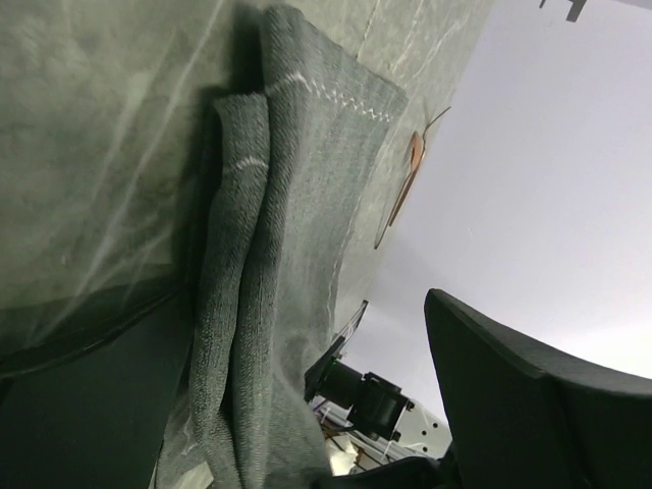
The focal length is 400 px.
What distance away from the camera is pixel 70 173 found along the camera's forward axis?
0.09 metres

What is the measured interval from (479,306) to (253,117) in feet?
2.69

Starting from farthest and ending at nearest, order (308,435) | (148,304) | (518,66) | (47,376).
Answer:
(518,66) → (308,435) → (148,304) → (47,376)

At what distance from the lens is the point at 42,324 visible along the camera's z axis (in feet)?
0.34

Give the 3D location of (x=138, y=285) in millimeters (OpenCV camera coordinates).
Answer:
(-63, 13, 133)

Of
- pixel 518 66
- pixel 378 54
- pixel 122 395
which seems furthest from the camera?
pixel 518 66

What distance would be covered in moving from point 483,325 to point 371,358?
0.87 meters

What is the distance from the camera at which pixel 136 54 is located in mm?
95

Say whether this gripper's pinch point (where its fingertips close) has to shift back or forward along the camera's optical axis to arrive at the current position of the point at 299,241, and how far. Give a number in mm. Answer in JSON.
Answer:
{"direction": "forward", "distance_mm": 107}

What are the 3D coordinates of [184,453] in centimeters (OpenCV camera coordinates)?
(-8.6, 12.8, 24.4)

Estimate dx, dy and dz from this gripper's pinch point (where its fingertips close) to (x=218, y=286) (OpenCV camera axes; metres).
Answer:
(-0.031, -0.004, -0.012)

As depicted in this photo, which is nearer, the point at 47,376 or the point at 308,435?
the point at 47,376

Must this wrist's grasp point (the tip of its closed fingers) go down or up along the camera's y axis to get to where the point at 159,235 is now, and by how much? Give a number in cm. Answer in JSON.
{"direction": "up", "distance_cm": 2.1}

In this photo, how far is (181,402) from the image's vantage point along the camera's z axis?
0.663ft

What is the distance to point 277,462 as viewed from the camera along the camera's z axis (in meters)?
0.21

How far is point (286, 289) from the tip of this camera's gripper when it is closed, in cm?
12.4

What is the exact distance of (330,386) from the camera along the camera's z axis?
2.068ft

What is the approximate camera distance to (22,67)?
0.07m

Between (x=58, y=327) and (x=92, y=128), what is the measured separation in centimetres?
5.6

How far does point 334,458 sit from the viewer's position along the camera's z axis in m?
0.87

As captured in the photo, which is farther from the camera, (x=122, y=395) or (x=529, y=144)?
(x=529, y=144)

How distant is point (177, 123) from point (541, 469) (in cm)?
12.2

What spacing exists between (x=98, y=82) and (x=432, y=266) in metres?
0.83

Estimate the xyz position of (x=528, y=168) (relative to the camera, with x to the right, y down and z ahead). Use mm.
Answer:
(399, -154, 776)

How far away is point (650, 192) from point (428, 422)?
1.917 ft

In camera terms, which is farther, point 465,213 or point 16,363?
point 465,213

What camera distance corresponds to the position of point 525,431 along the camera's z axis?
0.07 m
